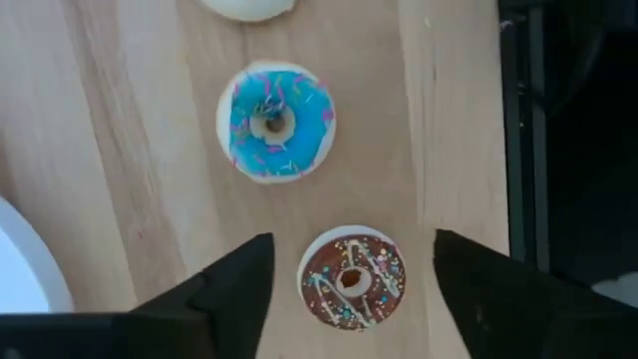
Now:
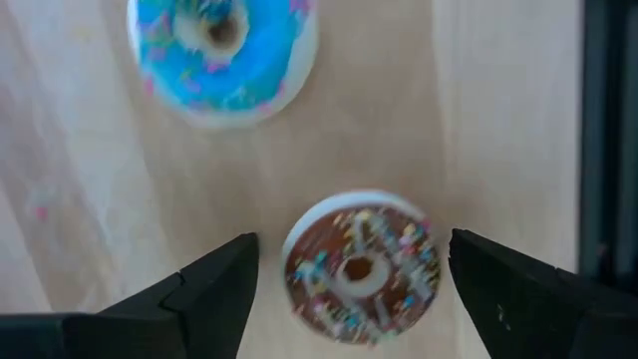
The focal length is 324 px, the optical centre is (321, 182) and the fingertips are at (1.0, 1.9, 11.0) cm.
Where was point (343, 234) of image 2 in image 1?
[341, 253]
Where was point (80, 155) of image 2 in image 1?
[171, 196]
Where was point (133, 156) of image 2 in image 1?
[206, 196]
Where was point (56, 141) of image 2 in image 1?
[156, 188]
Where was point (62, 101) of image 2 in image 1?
[163, 161]
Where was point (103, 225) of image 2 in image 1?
[180, 242]
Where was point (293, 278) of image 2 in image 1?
[308, 283]
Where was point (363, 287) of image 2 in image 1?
[354, 290]
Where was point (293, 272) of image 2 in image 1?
[307, 279]
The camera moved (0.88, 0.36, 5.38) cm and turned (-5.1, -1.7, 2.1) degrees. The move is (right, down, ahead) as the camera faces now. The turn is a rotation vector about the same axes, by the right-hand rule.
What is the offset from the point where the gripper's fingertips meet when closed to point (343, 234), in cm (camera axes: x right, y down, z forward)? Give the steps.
Match in image 1: (341, 253)
Lens distortion: small, but there's too little parallax to triangulate reliably
Depth by eye ≈ 9.0 cm
Right of the camera = (x − centre x) × depth / focal length = (343 − 321) × 9.0 / 324 = 0.6 cm
Down from the camera = (y − centre y) × depth / focal length = (234 − 182) × 9.0 / 324 = 1.4 cm
Offset = (right, down, depth) − fingertips = (0.6, 1.4, 9.0) − (1.0, 1.9, 11.0) = (-0.4, -0.5, -2.0) cm
Between the fingers? maybe
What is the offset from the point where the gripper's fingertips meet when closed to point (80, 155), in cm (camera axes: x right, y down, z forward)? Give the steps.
Match in image 1: (171, 196)
Lens distortion: small
Corrected for the turn = (171, 196) rotated by (5.1, 1.7, -2.1) degrees = (183, 172)
Shift in x = 183 − 80 = 103 px
Pixels from centre = 183 − 321 = -138 px
Depth = (focal length × move right − pixels from centre × move ahead) / shift = (324 × 0.88 − (-138) × 5.38) / 103 = (285.12 − (-742.44)) / 103 = 1027.56 / 103 = 10.0 cm
Right of the camera ≈ -7.6 cm
Down from the camera ≈ -0.9 cm
Offset = (right, down, depth) − fingertips = (-7.6, -0.9, 10.0) − (1.0, 1.9, 11.0) = (-8.6, -2.8, -1.0) cm
Between the fingers? no
